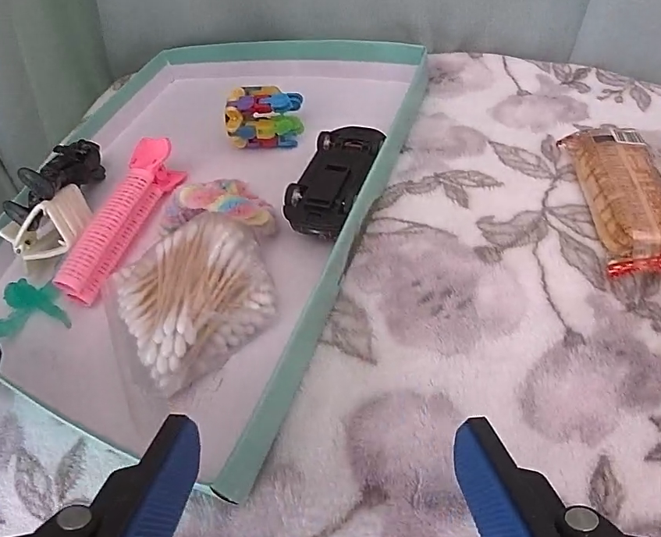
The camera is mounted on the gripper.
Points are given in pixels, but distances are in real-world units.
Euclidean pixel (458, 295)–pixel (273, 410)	9.5 cm
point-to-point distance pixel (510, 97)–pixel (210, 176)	20.5 cm
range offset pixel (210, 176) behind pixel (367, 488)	12.6 cm
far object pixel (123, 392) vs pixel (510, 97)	pixel (510, 97)
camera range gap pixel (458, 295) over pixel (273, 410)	4.0 cm
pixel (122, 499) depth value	7.4 cm
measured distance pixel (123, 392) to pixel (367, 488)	11.8 cm
